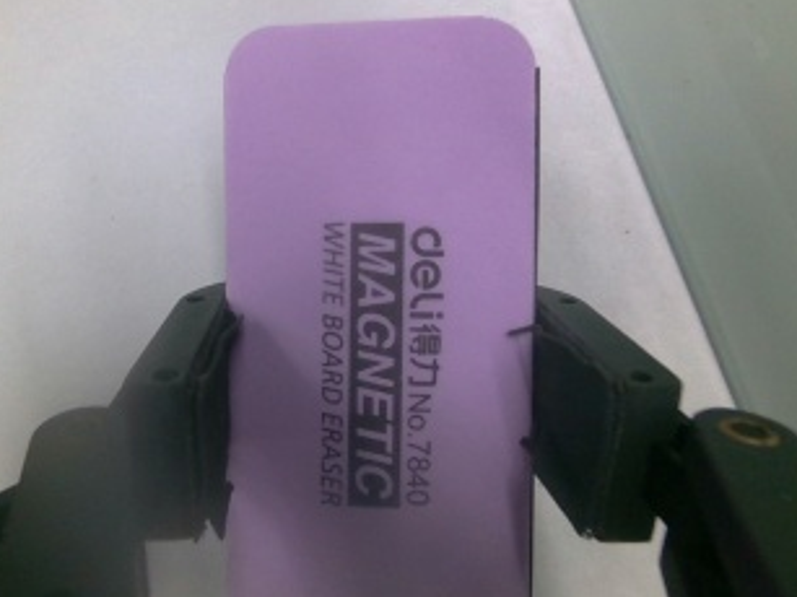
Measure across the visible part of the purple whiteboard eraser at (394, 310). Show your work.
Actual span ≈ 4.4 cm
Endpoints: (234, 310), (533, 310)
Span in pixels = 533 - 234 = 299 px
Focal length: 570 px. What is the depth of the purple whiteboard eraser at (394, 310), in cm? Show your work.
Depth = focal length · actual span / span in pixels = 570 · 4.4 / 299 = 8.4 cm
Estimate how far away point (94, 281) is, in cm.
14.2
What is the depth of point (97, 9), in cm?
16.4
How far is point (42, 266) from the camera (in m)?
0.144
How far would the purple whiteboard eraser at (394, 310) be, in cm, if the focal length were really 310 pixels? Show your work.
Depth = focal length · actual span / span in pixels = 310 · 4.4 / 299 = 4.6 cm
